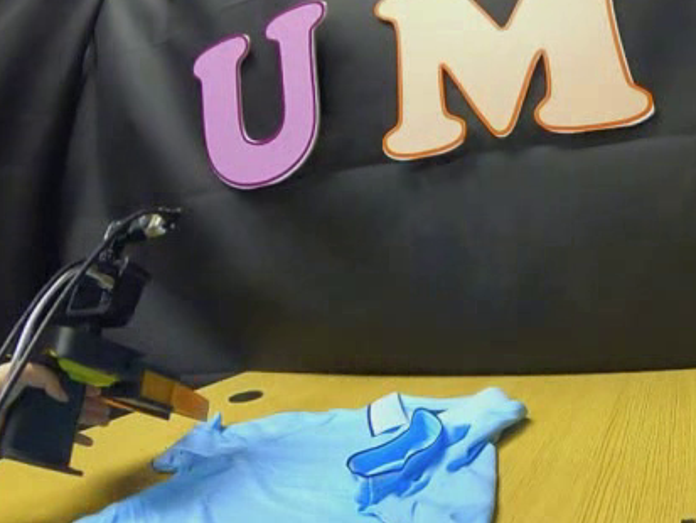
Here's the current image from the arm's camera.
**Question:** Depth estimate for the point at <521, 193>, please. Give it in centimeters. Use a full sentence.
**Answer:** Along the camera's viewing axis, the point at <521, 193> is 64.8 cm out.

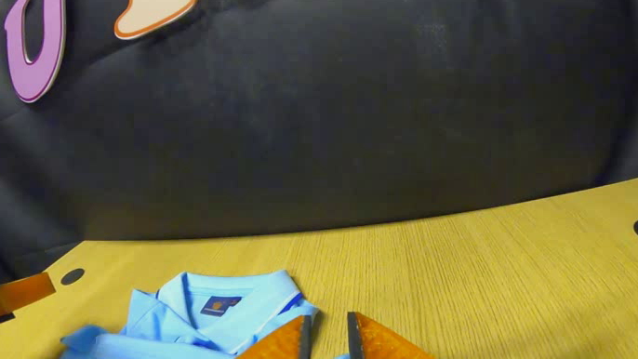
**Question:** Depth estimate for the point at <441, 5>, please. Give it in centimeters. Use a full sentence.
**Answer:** Along the camera's viewing axis, the point at <441, 5> is 24.6 cm out.

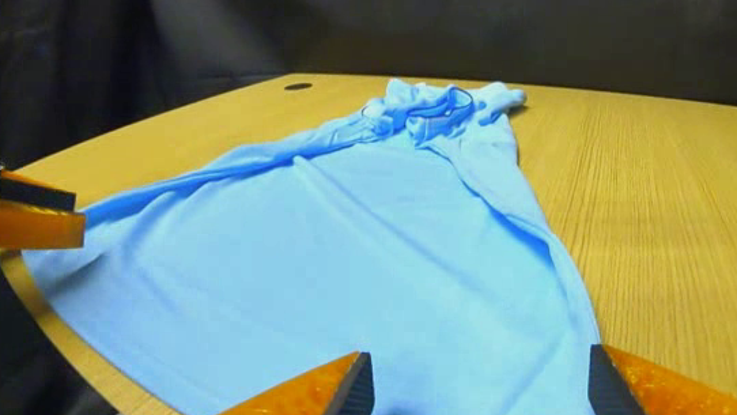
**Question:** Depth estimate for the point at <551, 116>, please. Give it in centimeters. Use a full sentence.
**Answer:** Along the camera's viewing axis, the point at <551, 116> is 52.2 cm out.

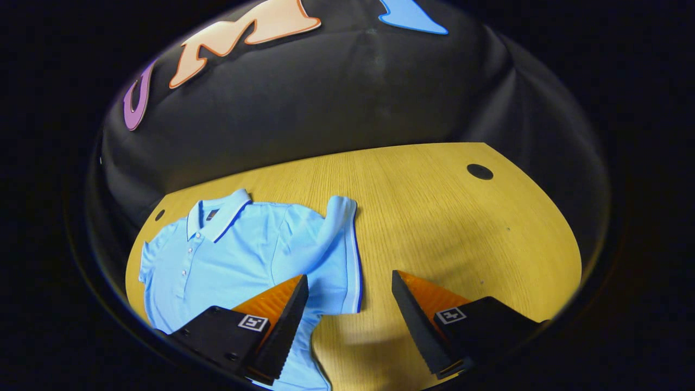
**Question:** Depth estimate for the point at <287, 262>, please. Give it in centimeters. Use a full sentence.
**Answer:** Along the camera's viewing axis, the point at <287, 262> is 17.6 cm out.

